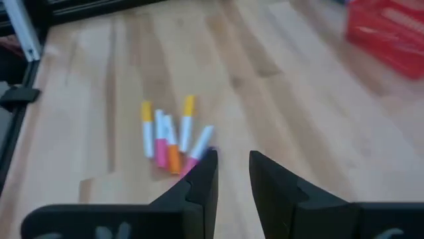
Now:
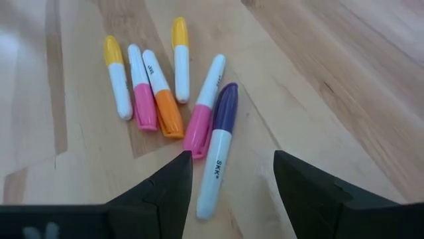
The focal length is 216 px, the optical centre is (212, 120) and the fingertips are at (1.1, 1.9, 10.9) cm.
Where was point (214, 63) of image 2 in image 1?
[205, 131]
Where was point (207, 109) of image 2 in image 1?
[195, 160]
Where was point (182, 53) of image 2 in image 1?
[187, 122]
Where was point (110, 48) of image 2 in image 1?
[145, 110]
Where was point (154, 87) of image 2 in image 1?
[168, 142]
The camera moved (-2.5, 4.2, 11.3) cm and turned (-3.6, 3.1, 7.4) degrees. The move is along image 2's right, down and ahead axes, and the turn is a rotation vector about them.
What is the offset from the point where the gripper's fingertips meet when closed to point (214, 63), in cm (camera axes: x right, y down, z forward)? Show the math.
Match in image 1: (205, 131)
Lens distortion: small
With the camera's turn undone = (205, 131) rotated by (3.6, -3.1, -7.4) degrees = (194, 119)
Shift in y = 119 - 63 = 56 px
Pixels from centre = 119 - 120 = -1 px
Depth = (focal length · move down - pixels from centre · move ahead) / shift = (216 · 4.2 - (-1) · 11.3) / 56 = (907.2 - (-11.3)) / 56 = 918.5 / 56 = 16.4 cm
Right of the camera = (x - centre x) · depth / focal length = (214 - 212) · 16.4 / 216 = 0.2 cm
Down from the camera = (y - centre y) · depth / focal length = (63 - 120) · 16.4 / 216 = -4.3 cm
Offset = (right, down, depth) - fingertips = (0.2, -4.3, 16.4) - (1.1, 1.9, 10.9) = (-0.9, -6.2, 5.5) cm
Between the fingers? no
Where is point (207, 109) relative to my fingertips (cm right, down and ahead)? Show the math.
Match in image 1: (195, 160)
Lens distortion: small
With the camera's turn undone = (195, 160) rotated by (3.6, -3.1, -7.4) degrees = (188, 149)
Shift in y = 149 - 109 = 40 px
Pixels from centre = 149 - 120 = 29 px
Depth = (focal length · move down - pixels from centre · move ahead) / shift = (216 · 4.2 - 29 · 11.3) / 40 = (907.2 - 327.7) / 40 = 579.5 / 40 = 14.5 cm
Right of the camera = (x - centre x) · depth / focal length = (207 - 212) · 14.5 / 216 = -0.3 cm
Down from the camera = (y - centre y) · depth / focal length = (109 - 120) · 14.5 / 216 = -0.7 cm
Offset = (right, down, depth) - fingertips = (-0.3, -0.7, 14.5) - (1.1, 1.9, 10.9) = (-1.4, -2.6, 3.6) cm
Between the fingers? no
